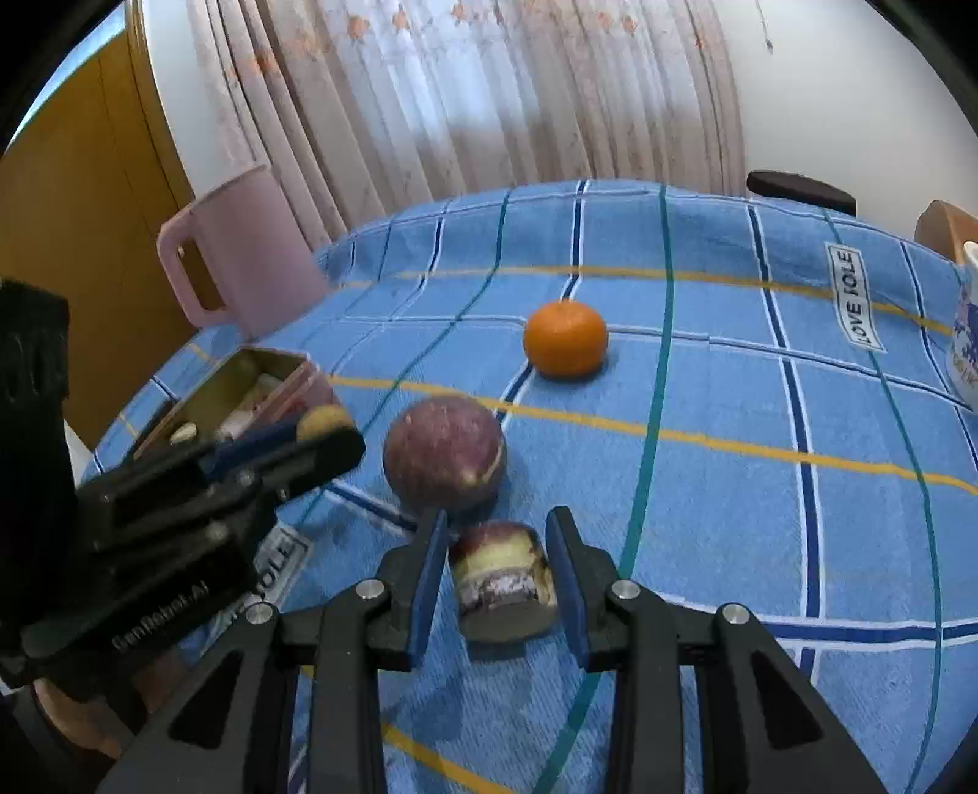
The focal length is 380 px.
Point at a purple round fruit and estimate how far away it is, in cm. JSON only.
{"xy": [445, 454], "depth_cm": 13.3}
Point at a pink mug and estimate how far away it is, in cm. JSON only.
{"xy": [245, 251], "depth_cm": 34.3}
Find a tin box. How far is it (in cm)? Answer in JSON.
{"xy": [257, 385], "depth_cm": 29.5}
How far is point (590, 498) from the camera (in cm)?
14.7
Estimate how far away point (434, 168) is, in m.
0.95
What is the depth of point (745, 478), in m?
0.13
